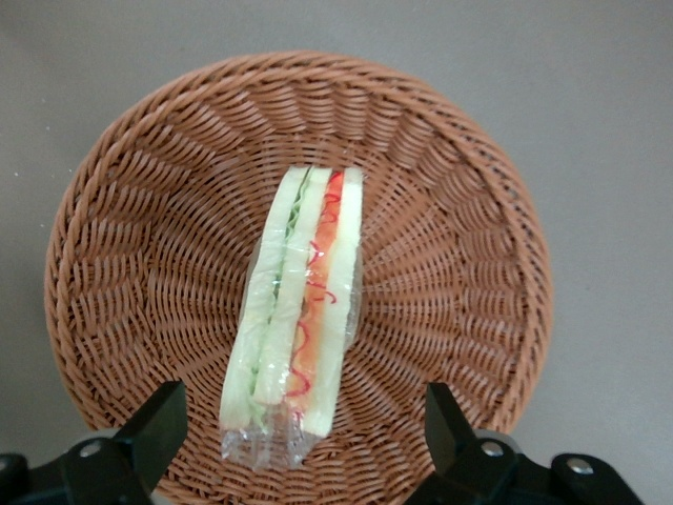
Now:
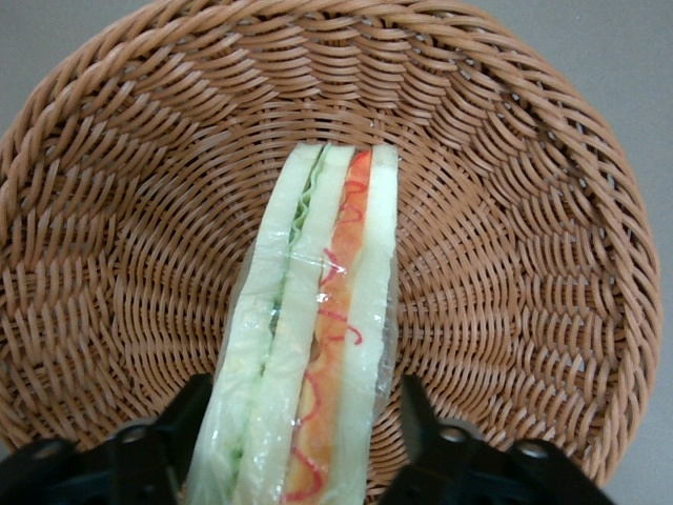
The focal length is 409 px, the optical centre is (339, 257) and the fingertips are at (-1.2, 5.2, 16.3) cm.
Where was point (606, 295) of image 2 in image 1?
[514, 273]
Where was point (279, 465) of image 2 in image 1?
[282, 375]
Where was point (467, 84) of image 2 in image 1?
[409, 125]
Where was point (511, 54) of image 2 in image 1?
[437, 106]
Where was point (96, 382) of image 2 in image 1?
[134, 352]
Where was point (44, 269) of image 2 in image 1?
[100, 263]
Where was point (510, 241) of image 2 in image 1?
[451, 237]
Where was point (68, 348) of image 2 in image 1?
[115, 325]
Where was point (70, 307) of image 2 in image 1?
[116, 293]
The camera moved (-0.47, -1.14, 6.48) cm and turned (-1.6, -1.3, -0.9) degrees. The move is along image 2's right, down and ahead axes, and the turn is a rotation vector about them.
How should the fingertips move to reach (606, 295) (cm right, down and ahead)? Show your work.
Same point in image 1: (514, 273)
Lens distortion: small
Without the rotation = (514, 273) rotated by (1.6, 1.3, 0.9) degrees = (525, 265)
Parallax in x = 525 - 606 = -81 px
Pixels from centre = 525 - 339 = 186 px
Depth = (focal length · move right - pixels from centre · move ahead) / parallax = (409 · (-0.47) - 186 · 6.48) / (-81) = (-192.23 - 1205.28) / (-81) = -1397.51 / (-81) = 17.3 cm
Right of the camera = (x - centre x) · depth / focal length = (606 - 339) · 17.3 / 409 = 11.3 cm
Down from the camera = (y - centre y) · depth / focal length = (295 - 257) · 17.3 / 409 = 1.6 cm
Offset = (right, down, depth) - fingertips = (11.3, 1.6, 17.3) - (-1.2, 5.2, 16.3) = (12.5, -3.6, 1.0) cm
Is that point where the fingertips would close? no
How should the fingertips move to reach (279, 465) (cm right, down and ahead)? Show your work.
Same point in image 1: (282, 375)
Lens distortion: small
Without the rotation = (282, 375) rotated by (1.6, 1.3, 0.9) degrees = (290, 362)
Parallax in y = 362 - 465 = -103 px
Pixels from centre = 362 - 257 = 105 px
Depth = (focal length · move down - pixels from centre · move ahead) / parallax = (409 · (-1.14) - 105 · 6.48) / (-103) = (-466.26 - 680.4) / (-103) = -1146.66 / (-103) = 11.1 cm
Right of the camera = (x - centre x) · depth / focal length = (279 - 339) · 11.1 / 409 = -1.6 cm
Down from the camera = (y - centre y) · depth / focal length = (465 - 257) · 11.1 / 409 = 5.6 cm
Offset = (right, down, depth) - fingertips = (-1.6, 5.6, 11.1) - (-1.2, 5.2, 16.3) = (-0.4, 0.4, -5.2) cm
Is that point where the fingertips would close? no
